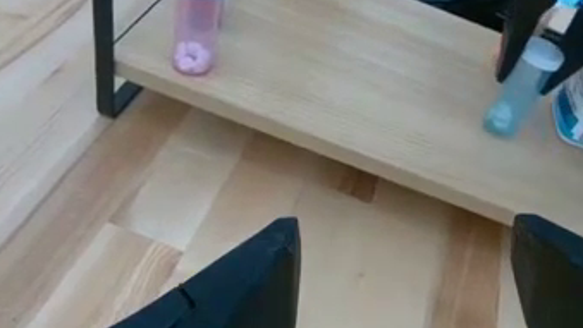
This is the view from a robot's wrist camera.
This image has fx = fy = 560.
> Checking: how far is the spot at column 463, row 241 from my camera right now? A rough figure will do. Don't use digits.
three hundred forty-five millimetres
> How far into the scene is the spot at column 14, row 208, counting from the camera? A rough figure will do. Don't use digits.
two hundred ninety-nine millimetres
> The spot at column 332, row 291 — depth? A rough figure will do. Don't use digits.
three hundred three millimetres
